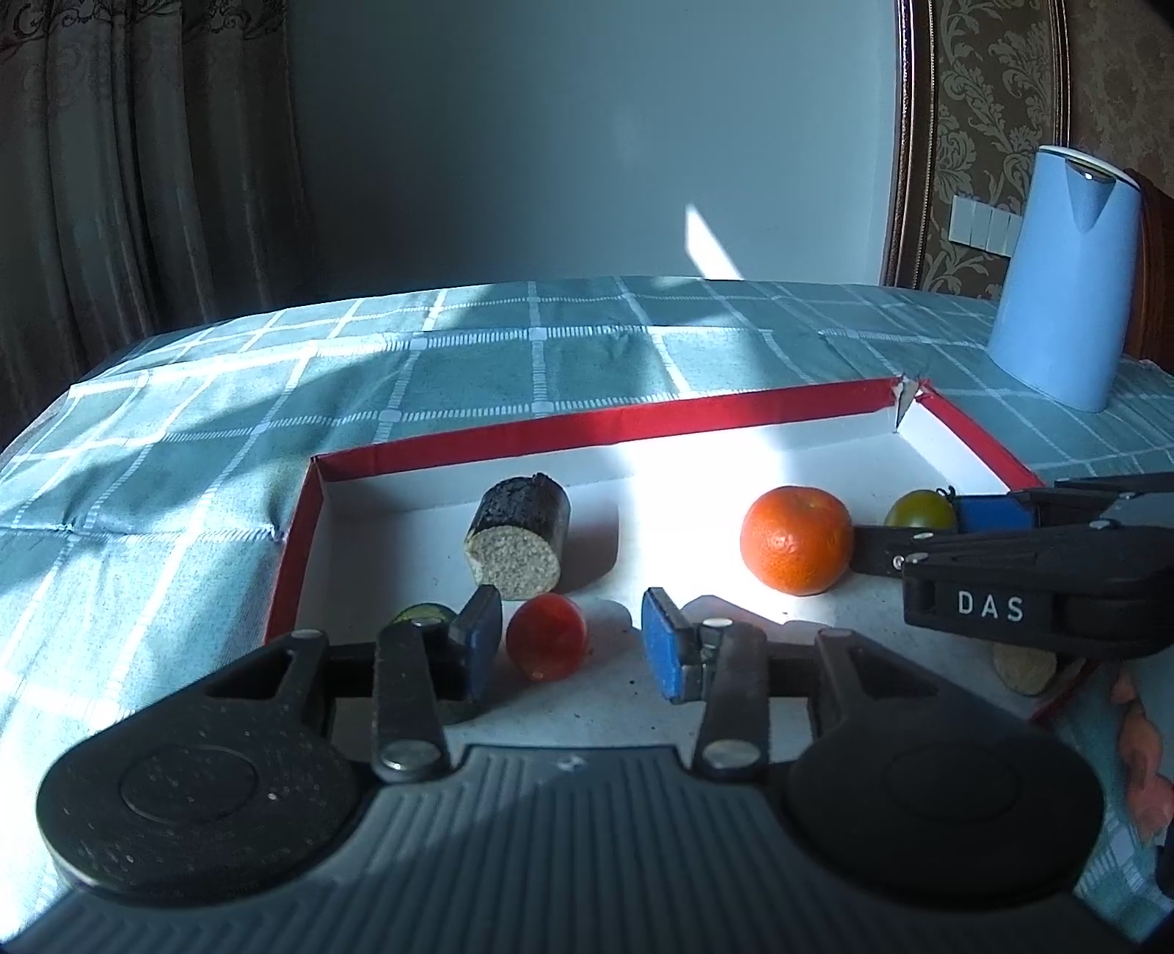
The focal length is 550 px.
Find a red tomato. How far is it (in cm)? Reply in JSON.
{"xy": [548, 630], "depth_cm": 15.4}
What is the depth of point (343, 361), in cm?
38.0
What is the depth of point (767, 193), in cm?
88.5
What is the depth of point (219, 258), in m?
0.874
